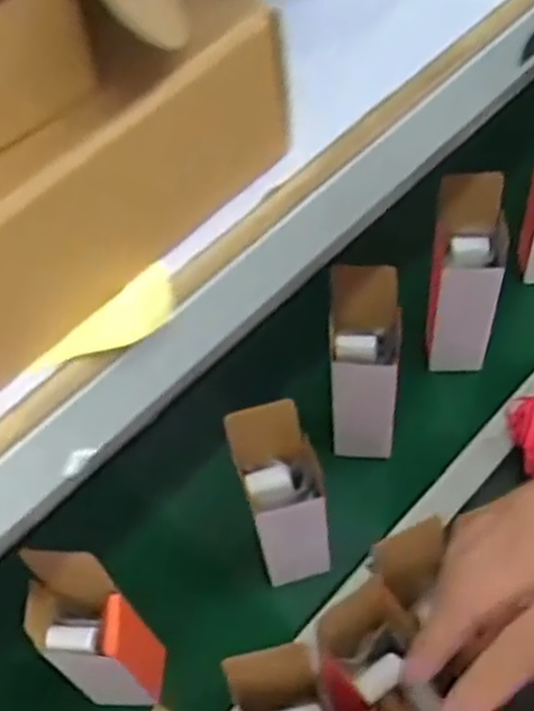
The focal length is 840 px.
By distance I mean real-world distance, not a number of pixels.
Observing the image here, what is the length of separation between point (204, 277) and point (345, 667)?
13.90 inches

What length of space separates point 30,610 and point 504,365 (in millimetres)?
592

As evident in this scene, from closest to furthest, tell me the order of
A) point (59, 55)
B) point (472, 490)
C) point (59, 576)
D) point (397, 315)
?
1. point (59, 55)
2. point (59, 576)
3. point (397, 315)
4. point (472, 490)

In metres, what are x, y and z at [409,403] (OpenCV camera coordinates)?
(0.168, 0.057, 0.976)

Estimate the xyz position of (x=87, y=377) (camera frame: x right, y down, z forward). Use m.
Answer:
(-0.074, 0.010, 0.352)

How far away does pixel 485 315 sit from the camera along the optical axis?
2.932ft

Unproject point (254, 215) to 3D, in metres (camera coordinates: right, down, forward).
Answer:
(-0.005, -0.063, 0.395)

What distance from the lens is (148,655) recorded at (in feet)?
2.31

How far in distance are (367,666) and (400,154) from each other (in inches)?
14.44

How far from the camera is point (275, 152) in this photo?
420mm

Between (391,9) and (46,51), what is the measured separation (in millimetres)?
235

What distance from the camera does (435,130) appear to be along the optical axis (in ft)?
1.52

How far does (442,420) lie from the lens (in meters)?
0.98

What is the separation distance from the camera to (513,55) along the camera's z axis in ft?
1.59

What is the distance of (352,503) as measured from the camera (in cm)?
99.1

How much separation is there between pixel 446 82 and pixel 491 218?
0.41 metres

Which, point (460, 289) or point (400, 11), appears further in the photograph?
point (460, 289)

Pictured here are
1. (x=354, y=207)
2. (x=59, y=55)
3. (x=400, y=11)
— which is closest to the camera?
(x=59, y=55)

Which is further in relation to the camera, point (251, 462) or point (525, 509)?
point (251, 462)

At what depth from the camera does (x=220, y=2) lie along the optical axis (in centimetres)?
36.9

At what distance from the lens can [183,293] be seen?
376 millimetres

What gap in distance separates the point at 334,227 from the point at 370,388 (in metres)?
0.39
